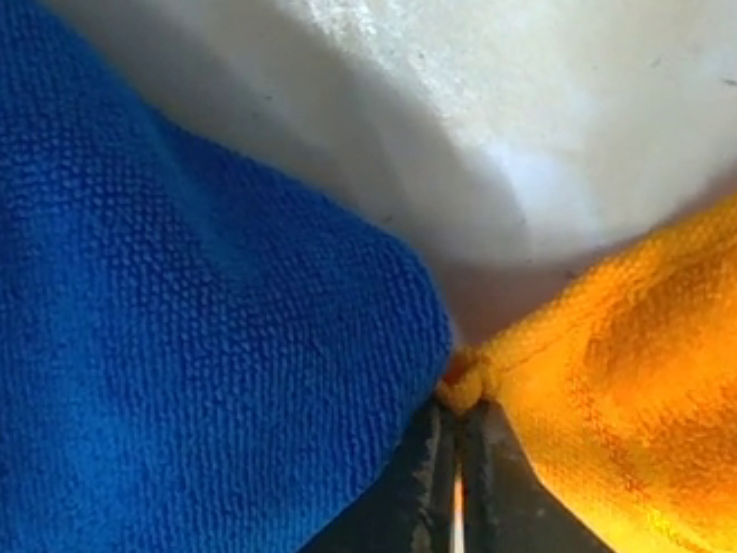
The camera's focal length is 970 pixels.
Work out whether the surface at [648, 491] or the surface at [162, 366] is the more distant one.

the surface at [648, 491]

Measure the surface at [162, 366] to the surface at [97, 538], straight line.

2.6 cm

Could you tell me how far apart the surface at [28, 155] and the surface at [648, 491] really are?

10.3 cm

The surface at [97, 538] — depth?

13.1 cm

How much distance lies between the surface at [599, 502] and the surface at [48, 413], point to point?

8.4 cm

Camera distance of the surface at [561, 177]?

13.7 cm

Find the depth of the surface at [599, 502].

15.3 cm

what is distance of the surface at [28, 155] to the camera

12.8 cm

